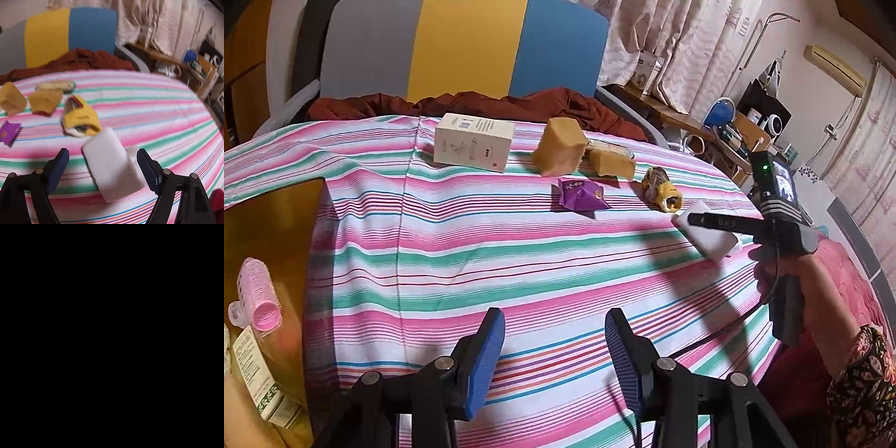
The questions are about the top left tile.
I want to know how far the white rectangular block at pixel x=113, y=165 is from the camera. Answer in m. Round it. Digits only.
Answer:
0.12
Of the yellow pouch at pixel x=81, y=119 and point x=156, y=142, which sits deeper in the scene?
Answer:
point x=156, y=142
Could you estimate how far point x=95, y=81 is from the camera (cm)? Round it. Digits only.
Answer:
30
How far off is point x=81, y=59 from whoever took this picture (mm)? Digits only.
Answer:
454
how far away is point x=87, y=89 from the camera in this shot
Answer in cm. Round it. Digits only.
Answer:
27
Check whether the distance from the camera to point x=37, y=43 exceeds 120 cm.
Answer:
No.
